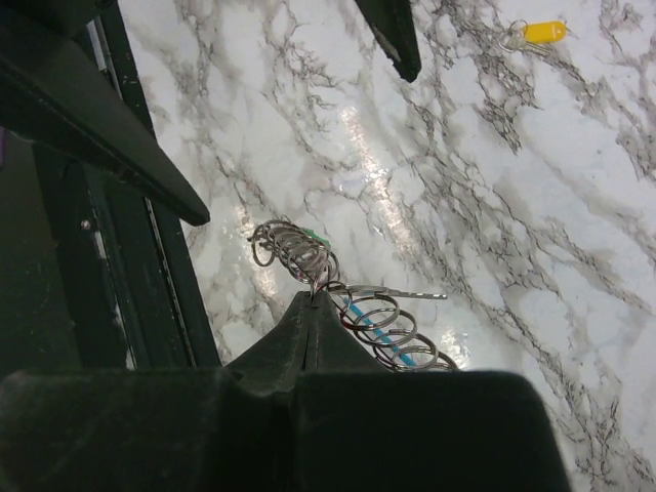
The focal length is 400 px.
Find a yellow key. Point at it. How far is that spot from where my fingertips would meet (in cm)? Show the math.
Where the fingertips would meet: pixel (314, 301), depth ≈ 14.9 cm
Yellow key: pixel (547, 31), depth ≈ 44.0 cm
Forward = object depth − fingertip depth = 44.0 − 14.9 = 29.1 cm
Right of the fingertips ≈ 24.6 cm
Down from the fingertips ≈ -25.9 cm
Distance = √(forward² + right² + down²) = √(29.1² + 24.6² + (-25.9)²) = 46.1 cm
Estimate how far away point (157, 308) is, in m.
0.46
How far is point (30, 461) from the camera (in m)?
0.03
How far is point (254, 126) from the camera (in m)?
0.48
